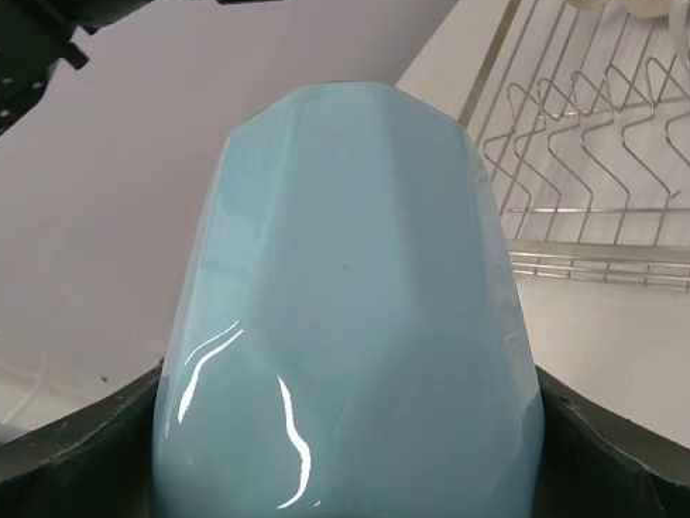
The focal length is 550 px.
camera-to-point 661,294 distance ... 41 cm
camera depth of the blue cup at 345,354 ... 8 cm
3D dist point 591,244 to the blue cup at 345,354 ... 42 cm
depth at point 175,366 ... 9 cm
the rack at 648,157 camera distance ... 47 cm
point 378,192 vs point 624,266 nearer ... point 378,192
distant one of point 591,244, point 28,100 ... point 591,244
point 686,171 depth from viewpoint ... 44 cm
